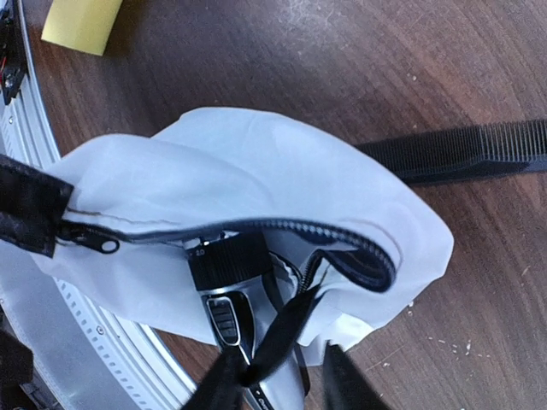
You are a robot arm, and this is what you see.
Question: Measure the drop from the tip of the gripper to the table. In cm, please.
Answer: 6.2

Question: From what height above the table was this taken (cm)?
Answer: 13.8

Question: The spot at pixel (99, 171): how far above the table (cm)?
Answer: 7.9

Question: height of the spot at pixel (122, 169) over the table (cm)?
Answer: 7.5

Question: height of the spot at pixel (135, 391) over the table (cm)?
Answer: 0.0

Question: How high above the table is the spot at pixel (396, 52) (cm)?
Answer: 0.0

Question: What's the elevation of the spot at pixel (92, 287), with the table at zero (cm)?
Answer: 7.7

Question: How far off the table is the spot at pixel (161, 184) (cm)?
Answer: 6.9

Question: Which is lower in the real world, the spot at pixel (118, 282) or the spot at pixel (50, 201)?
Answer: spot at pixel (118, 282)

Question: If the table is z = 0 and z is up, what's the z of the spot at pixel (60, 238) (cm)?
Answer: 9.1

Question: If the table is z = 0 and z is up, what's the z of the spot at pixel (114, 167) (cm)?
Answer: 7.6

